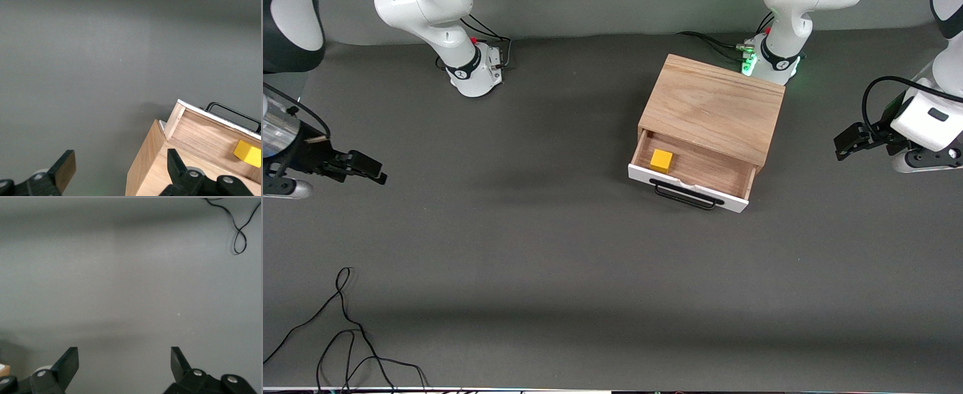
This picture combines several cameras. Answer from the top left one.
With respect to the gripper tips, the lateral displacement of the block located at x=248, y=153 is 329 millimeters to the right.
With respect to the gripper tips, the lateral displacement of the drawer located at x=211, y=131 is 249 millimeters to the right.
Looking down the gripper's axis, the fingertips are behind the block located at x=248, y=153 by 257 millimeters.
